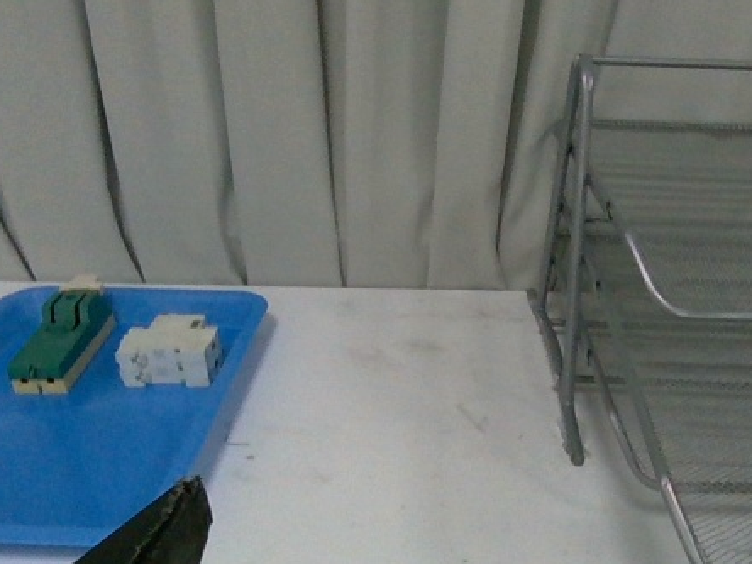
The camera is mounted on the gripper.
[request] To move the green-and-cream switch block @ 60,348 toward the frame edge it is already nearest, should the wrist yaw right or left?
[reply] right
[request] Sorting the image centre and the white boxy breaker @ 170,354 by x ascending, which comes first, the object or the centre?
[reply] the object
